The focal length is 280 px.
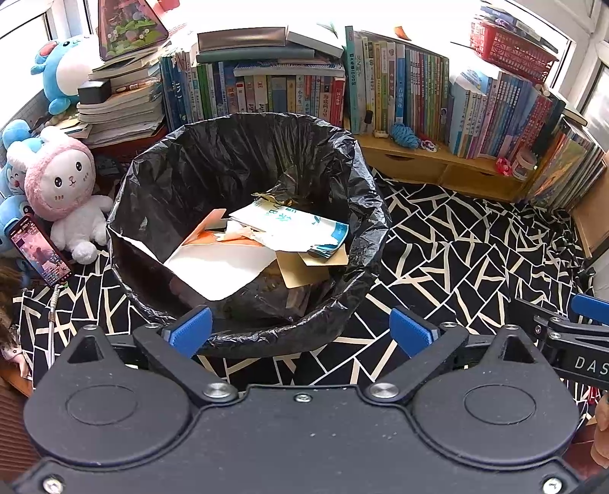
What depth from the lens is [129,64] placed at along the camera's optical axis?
39.8cm

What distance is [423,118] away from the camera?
1.849ft

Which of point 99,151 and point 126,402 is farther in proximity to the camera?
point 99,151

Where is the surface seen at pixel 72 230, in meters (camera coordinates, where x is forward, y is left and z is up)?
(0.425, 0.451, 0.022)

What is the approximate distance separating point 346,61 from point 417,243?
14.82 inches

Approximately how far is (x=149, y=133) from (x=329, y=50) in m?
0.373

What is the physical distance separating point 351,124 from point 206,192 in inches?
13.56

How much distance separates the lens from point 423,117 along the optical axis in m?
0.560

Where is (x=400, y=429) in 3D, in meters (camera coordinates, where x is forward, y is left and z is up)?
(0.047, -0.020, -0.039)

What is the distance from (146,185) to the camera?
30.2 cm

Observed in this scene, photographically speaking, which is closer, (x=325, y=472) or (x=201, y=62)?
(x=325, y=472)

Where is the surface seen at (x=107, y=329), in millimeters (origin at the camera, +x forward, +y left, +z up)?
(394, 338, -151)

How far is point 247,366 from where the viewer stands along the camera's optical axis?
0.386 meters

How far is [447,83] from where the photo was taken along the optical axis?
482 millimetres

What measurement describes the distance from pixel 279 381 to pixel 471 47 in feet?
2.559

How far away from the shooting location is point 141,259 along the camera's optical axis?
9.63 inches

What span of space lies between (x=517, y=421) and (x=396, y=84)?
606 millimetres

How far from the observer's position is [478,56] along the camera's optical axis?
437 mm

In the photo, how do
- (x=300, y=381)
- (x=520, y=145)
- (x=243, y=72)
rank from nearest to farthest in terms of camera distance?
(x=300, y=381), (x=243, y=72), (x=520, y=145)

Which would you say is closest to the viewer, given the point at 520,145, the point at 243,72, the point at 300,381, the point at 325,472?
the point at 325,472

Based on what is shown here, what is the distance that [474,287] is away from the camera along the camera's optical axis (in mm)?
477

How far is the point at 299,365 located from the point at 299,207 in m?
0.227
